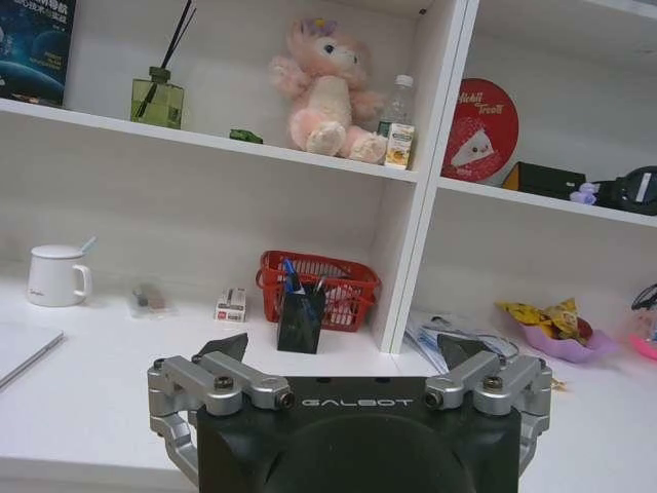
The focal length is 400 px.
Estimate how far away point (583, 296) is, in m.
0.983
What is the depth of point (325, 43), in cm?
70.3
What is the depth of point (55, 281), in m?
0.654
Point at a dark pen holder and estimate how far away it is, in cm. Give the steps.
Position in the image: (302, 320)
Endpoints: (295, 351), (306, 285)
Size in pixels = sqrt((306 - 295)^2 + (351 - 285)^2) = 67 px
Real size ≈ 11.3 cm
Distance = focal length * real size / size in pixels = 400 * 11.3 / 67 = 67.5 cm
